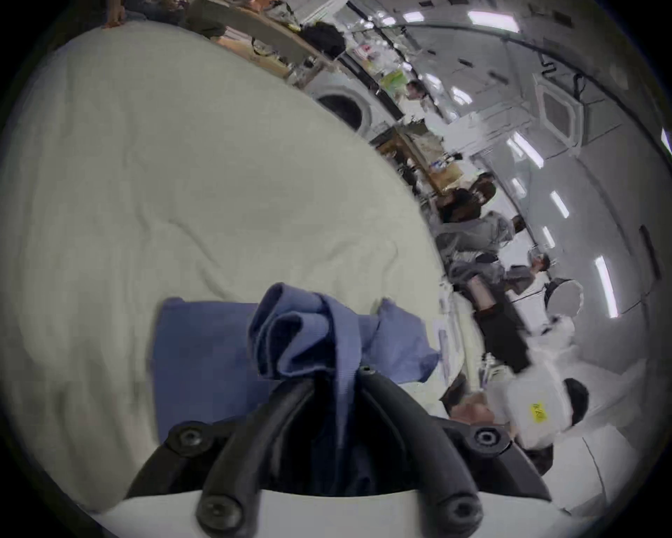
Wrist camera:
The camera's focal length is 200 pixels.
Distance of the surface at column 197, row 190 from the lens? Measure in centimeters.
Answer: 17.6
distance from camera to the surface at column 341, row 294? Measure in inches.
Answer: 11.4
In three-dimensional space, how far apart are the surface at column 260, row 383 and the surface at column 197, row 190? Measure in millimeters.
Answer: 210
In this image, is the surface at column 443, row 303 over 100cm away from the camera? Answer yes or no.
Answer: No
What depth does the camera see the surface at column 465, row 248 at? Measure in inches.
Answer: 53.6
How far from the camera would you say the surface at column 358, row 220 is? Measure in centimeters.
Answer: 42.5
